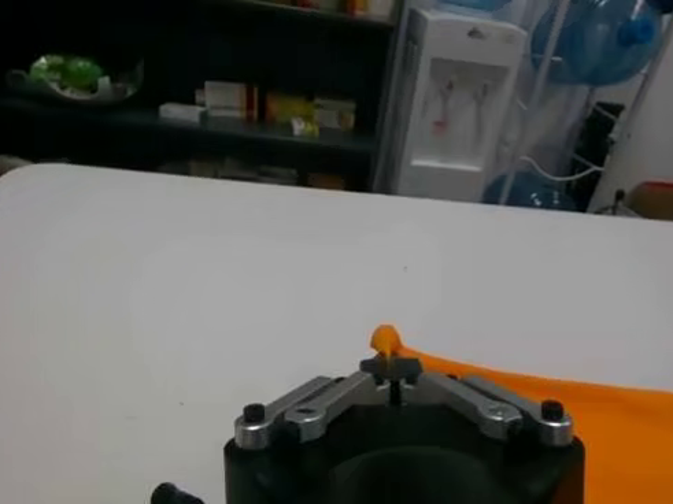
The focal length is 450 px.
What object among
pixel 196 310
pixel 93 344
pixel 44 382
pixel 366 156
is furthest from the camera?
pixel 366 156

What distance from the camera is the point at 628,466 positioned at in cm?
21.4

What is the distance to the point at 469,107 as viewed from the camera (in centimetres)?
135.2

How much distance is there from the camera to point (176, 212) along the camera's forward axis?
374mm

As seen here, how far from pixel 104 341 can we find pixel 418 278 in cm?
20.5

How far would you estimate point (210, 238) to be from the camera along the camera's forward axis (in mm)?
347

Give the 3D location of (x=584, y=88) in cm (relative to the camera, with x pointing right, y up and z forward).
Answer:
(93.7, 61.7, 165.2)

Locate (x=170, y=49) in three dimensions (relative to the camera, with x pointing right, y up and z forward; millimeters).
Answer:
(-569, 696, 1599)

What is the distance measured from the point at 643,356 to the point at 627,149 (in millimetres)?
1872

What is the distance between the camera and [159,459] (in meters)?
0.20

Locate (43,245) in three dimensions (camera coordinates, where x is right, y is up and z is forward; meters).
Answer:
(-0.201, 0.004, 0.321)

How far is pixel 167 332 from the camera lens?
0.26m

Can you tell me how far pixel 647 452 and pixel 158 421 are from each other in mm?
246

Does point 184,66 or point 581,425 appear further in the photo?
point 184,66

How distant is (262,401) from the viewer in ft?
0.75

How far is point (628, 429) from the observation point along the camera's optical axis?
0.23m

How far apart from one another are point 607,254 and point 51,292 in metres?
0.43

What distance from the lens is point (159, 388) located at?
23.1cm

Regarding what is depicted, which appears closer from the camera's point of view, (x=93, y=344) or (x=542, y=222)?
(x=93, y=344)

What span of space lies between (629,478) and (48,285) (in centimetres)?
34.2

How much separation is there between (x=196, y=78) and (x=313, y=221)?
4.828 feet

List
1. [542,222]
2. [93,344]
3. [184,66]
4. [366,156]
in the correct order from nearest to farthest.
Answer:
[93,344] → [542,222] → [366,156] → [184,66]

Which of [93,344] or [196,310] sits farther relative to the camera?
[196,310]
